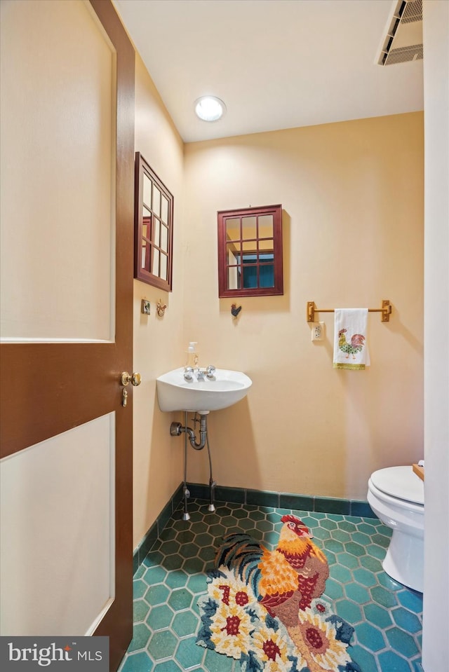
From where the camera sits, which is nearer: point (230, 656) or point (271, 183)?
point (230, 656)

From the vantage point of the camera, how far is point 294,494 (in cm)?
185

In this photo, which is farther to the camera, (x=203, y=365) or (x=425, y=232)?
(x=203, y=365)

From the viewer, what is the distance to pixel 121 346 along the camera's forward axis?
97 cm

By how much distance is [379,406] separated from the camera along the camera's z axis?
1756mm

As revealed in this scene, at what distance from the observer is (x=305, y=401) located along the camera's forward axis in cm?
184

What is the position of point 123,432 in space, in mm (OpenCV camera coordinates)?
(-353, 335, 984)

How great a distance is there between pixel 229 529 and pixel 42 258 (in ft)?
5.56

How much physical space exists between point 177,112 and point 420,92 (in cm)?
139

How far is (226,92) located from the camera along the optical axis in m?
1.59

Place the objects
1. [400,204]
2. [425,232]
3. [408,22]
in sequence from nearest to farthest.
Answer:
1. [425,232]
2. [408,22]
3. [400,204]

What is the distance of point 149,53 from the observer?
1381mm

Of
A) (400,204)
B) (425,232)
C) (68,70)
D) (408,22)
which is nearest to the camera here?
(68,70)

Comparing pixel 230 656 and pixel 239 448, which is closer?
pixel 230 656

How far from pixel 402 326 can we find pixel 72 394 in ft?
5.90

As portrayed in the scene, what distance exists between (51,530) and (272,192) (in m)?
2.01

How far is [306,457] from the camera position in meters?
1.84

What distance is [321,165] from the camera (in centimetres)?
183

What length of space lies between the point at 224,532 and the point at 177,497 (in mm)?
389

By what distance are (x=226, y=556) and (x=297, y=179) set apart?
7.33 ft

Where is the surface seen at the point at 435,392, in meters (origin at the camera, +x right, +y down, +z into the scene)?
(0.66, 0.18, 0.89)

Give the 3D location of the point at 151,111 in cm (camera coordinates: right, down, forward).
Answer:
(-39, -121, 152)

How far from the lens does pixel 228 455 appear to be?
6.38 ft
